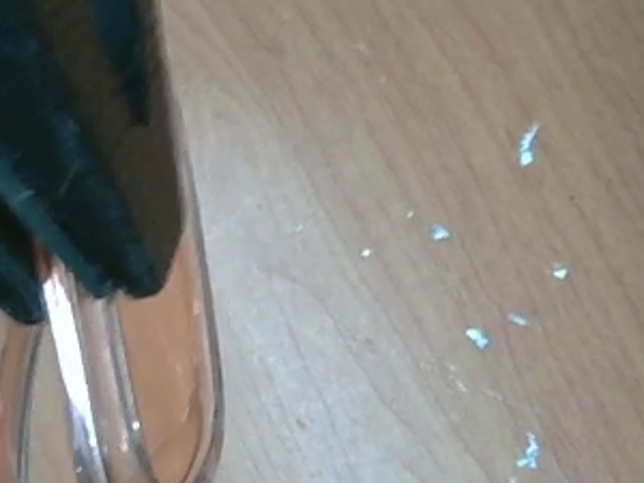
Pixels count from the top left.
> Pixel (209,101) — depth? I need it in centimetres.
around 26.7 centimetres
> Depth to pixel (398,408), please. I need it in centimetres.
around 24.4 centimetres
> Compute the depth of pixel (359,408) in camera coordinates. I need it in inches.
around 9.8 inches
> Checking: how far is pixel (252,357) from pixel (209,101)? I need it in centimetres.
around 8.1 centimetres
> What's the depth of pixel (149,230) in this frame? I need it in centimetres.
around 7.2 centimetres
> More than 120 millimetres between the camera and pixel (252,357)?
yes
